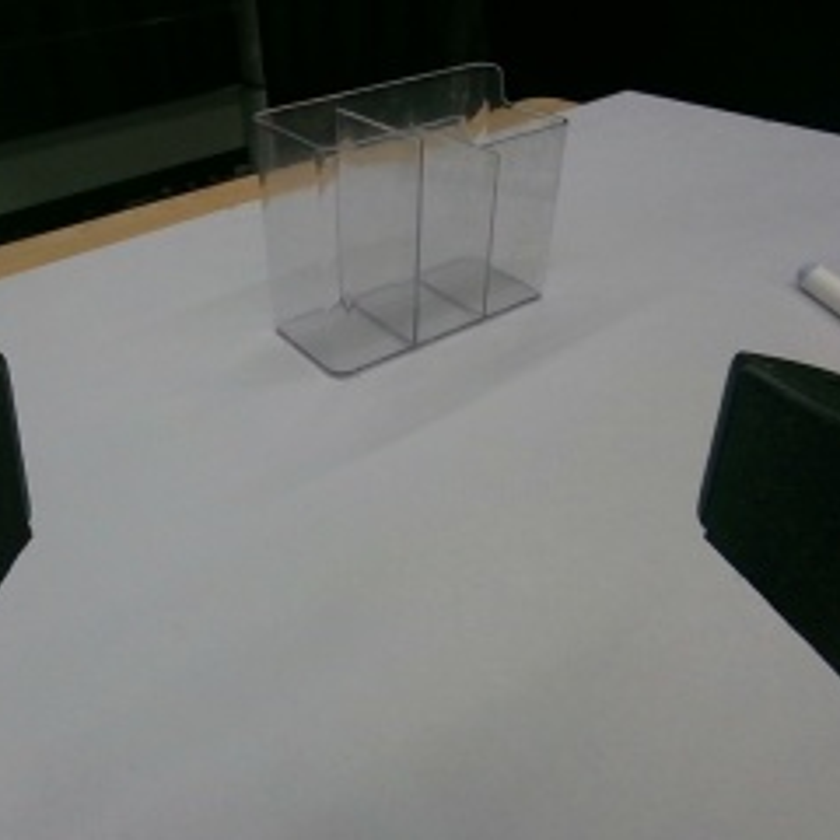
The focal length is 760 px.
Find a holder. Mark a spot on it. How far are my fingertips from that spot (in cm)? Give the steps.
Where the fingertips would meet: pixel (379, 434), depth ≈ 11.2 cm
Holder: pixel (407, 166), depth ≈ 30.1 cm
Forward = object depth − fingertip depth = 30.1 − 11.2 = 18.9 cm
Right of the fingertips ≈ 2.8 cm
Down from the fingertips ≈ -10.3 cm
Straight-line distance = √(forward² + right² + down²) = √(18.9² + 2.8² + (-10.3)²) = 21.7 cm
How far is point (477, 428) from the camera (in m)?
0.307
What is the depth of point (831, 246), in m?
0.408
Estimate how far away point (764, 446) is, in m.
0.084
